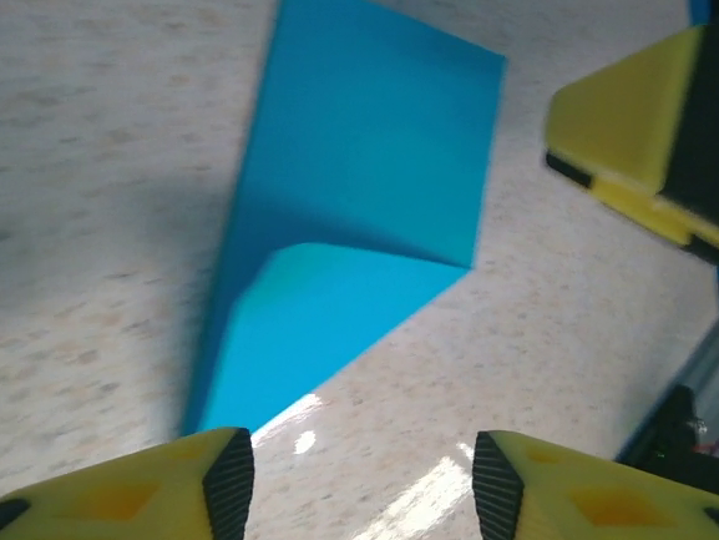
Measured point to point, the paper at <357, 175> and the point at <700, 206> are 11.6 cm apart.
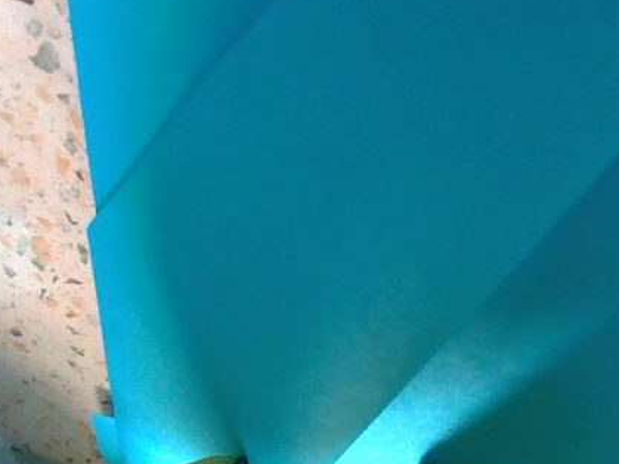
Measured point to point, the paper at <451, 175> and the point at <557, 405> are 3.3 cm apart.
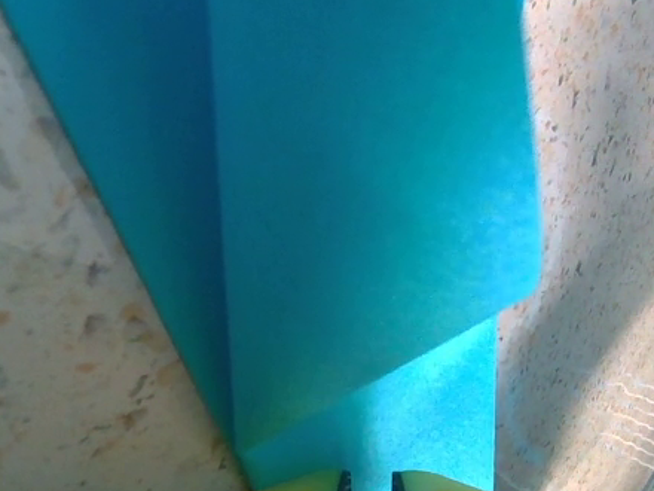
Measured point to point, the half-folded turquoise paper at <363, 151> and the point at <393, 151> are 0.4 cm apart.
